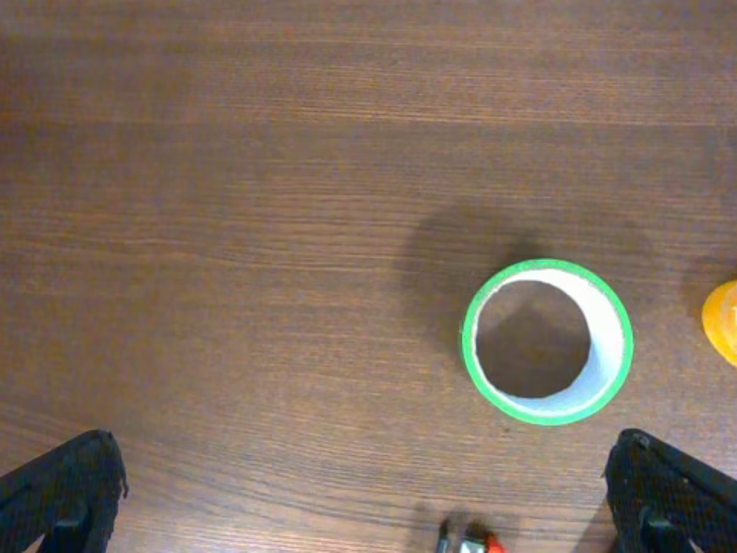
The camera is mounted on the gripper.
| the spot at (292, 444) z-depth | 13.0 in |
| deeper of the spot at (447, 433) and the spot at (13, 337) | the spot at (13, 337) |
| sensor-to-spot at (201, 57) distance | 14.7 in |
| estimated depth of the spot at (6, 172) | 15.2 in |
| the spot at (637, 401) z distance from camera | 12.0 in |
